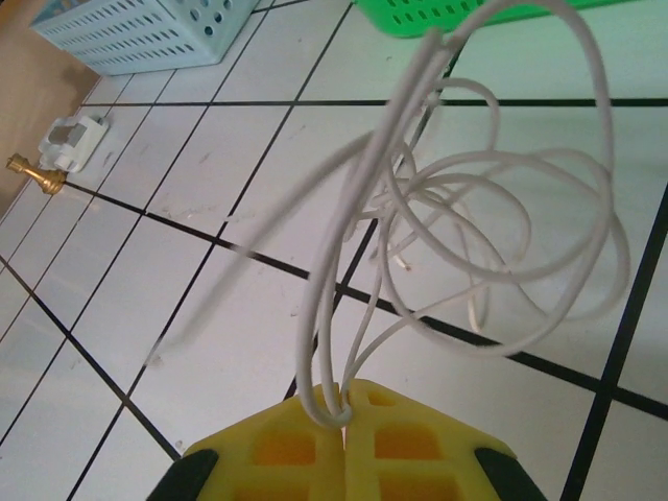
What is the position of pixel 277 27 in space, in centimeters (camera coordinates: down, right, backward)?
(-17.8, -4.4, -32.0)

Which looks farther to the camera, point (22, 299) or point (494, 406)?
point (22, 299)

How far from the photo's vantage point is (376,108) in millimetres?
218

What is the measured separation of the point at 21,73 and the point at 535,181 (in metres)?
0.645

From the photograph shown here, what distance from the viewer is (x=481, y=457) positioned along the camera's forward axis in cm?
6.1

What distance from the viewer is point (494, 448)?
0.063 meters

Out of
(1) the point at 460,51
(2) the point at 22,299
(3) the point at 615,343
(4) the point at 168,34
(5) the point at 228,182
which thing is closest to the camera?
(3) the point at 615,343

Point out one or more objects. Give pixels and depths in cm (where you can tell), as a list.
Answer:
- white tiled table (157, 303): 24.7 cm
- whitish cable (501, 209)

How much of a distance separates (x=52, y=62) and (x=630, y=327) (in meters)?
0.693

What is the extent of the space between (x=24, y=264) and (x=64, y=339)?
0.155 m

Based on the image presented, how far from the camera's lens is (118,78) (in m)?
0.484

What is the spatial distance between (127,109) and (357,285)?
0.369 metres

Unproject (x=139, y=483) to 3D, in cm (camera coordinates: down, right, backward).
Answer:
(10.8, -9.1, -19.2)

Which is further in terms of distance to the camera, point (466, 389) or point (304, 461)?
point (466, 389)

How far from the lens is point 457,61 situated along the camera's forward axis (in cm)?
20.0

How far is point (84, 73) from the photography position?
1.895 feet

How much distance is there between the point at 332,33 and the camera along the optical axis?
273mm

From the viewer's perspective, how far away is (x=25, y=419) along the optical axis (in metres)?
0.270
